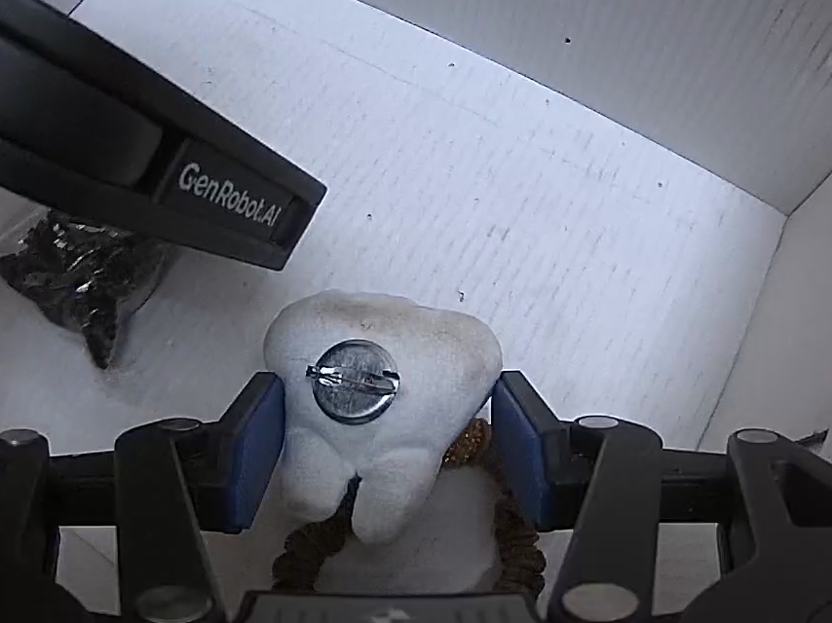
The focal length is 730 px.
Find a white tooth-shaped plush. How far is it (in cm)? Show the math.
Location: (445, 355)
Opposite edges: (323, 517), (403, 298)
Apparent span = √((403 − 323)² + (517 − 298)²) = 233 px
Real span ≈ 4.6 cm
Depth = focal length × real span / apparent span = 730 × 4.6 / 233 = 14.4 cm
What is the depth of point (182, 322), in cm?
20.8
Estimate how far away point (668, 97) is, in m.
0.214
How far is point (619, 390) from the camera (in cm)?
19.8
